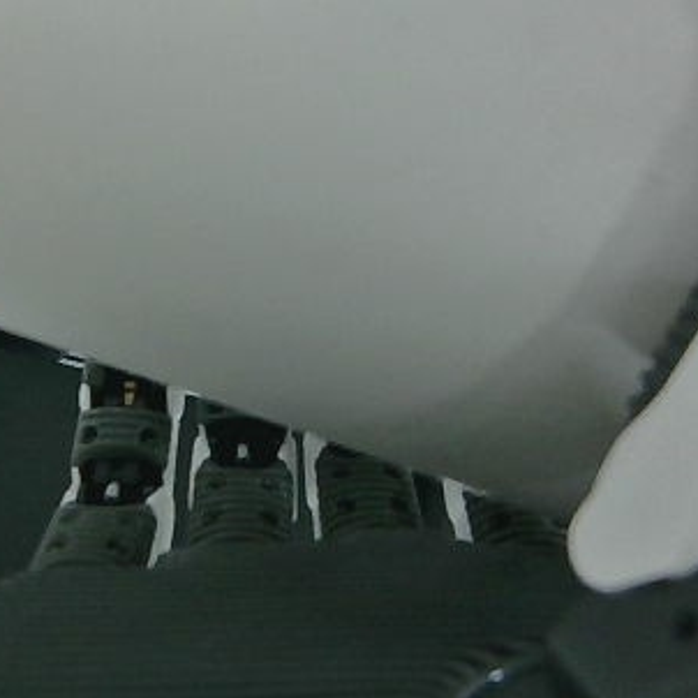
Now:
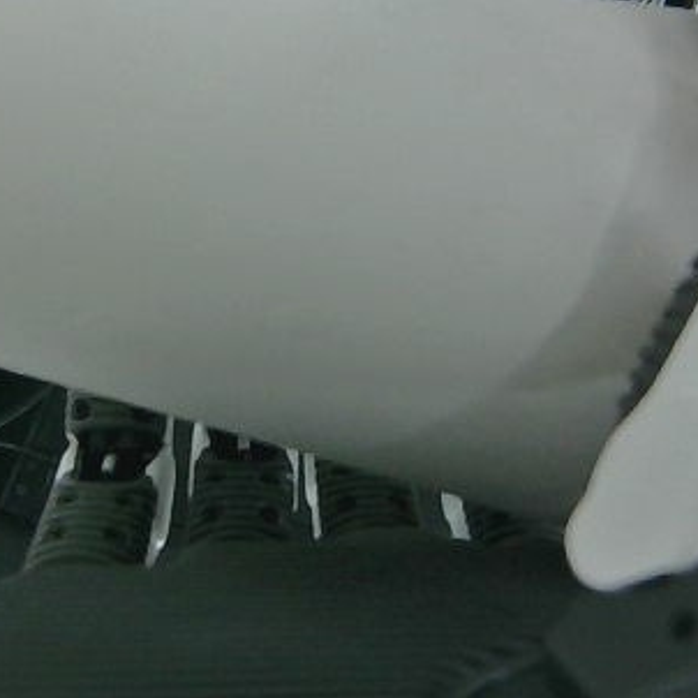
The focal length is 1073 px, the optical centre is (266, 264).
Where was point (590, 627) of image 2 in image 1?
on the gripper
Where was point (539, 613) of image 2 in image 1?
on the gripper
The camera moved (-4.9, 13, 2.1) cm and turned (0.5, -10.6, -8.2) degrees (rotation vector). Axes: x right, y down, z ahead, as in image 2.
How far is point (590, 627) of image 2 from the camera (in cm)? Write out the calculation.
Match in image 1: it moves with the camera, so can't triangulate
Depth ≈ 7.8 cm
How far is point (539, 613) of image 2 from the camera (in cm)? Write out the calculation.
Match in image 1: it moves with the camera, so can't triangulate
Depth ≈ 9.0 cm
